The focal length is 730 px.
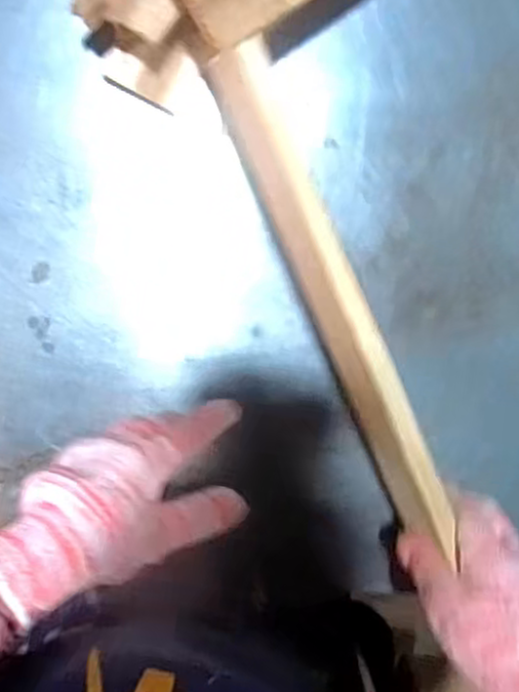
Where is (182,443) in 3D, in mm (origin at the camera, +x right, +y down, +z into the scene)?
(-46, 58, 430)

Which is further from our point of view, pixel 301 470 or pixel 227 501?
pixel 301 470

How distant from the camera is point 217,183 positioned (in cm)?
54.4

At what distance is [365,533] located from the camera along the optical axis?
0.572 metres

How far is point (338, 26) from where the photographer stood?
527mm

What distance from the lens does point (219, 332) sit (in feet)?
1.834

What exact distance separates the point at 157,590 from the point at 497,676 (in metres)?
0.213

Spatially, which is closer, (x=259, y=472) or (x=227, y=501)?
(x=227, y=501)

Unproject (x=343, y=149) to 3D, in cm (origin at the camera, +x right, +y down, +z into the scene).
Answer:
(6.2, -14.5, 53.9)

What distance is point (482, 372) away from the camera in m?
0.579

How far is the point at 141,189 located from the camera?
54.1 centimetres

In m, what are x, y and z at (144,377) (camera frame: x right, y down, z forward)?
(-0.089, 0.024, 0.559)

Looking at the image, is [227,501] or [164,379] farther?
[164,379]

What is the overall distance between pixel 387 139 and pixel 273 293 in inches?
5.58

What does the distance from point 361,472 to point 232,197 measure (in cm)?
23.4

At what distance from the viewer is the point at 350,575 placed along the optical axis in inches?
21.87

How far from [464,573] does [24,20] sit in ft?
1.569

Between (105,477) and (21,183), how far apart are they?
24.8 cm

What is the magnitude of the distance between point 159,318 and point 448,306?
22.2cm

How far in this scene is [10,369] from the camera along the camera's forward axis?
0.547m

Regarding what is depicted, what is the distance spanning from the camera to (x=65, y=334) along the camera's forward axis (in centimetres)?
54.6
